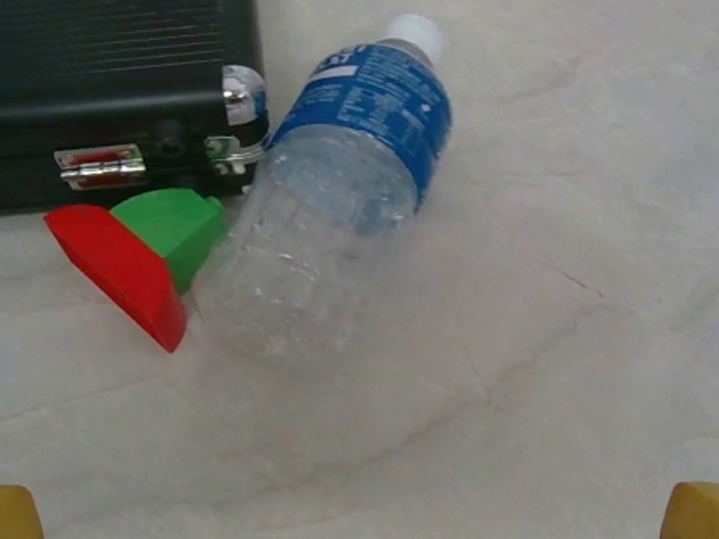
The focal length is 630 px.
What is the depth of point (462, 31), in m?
0.338
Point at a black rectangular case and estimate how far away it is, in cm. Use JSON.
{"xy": [21, 45], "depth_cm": 22.9}
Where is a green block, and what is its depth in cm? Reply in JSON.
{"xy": [174, 228], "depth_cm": 23.6}
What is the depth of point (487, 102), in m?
0.313
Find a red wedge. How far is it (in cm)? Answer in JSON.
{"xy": [116, 272], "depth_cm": 22.4}
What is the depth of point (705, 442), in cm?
23.2
